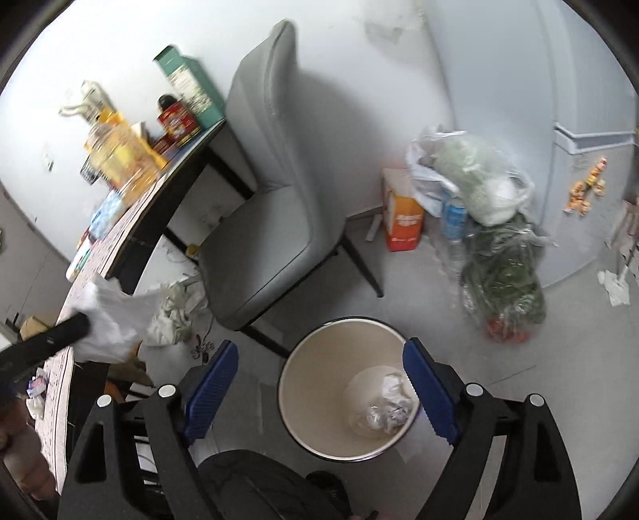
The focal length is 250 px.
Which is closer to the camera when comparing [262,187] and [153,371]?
[262,187]

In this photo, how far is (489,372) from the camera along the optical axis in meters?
0.57

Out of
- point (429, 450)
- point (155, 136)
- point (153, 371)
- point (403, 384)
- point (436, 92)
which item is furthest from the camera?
point (153, 371)

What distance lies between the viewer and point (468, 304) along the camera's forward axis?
656mm

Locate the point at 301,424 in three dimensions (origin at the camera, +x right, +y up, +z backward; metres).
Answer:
(-0.032, -0.265, -0.378)

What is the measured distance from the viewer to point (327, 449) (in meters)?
0.33

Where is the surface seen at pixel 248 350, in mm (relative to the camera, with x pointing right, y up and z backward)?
(-316, -336, -1019)

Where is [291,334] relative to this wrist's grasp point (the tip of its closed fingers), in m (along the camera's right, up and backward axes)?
(-0.112, -0.202, -0.825)

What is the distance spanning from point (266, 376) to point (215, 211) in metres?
0.76

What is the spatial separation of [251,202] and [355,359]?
60.9 cm

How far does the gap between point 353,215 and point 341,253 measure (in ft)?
0.59

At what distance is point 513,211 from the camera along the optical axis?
1.413 feet

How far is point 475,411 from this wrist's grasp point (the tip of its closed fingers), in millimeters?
86

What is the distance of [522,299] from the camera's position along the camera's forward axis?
1.575 feet

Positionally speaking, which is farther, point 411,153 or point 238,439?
point 238,439

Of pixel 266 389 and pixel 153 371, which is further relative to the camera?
pixel 153 371

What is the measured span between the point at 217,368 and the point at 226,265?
23.47 inches

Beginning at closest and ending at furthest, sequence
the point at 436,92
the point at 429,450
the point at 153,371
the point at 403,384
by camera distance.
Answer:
1. the point at 403,384
2. the point at 429,450
3. the point at 436,92
4. the point at 153,371

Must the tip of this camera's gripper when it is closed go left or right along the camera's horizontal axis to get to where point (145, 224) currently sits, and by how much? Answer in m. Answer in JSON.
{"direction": "left", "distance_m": 0.275}

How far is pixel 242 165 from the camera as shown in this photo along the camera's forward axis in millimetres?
798

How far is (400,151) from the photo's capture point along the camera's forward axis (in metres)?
0.81

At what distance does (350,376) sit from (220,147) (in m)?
0.84

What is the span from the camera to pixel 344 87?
0.63 m

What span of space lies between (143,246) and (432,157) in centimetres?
77.8

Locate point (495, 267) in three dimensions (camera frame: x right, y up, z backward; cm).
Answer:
(44.5, 1.7, -50.6)

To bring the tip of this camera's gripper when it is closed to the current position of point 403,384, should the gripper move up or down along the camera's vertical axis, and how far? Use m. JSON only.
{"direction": "down", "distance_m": 0.207}

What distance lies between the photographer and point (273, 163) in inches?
27.69
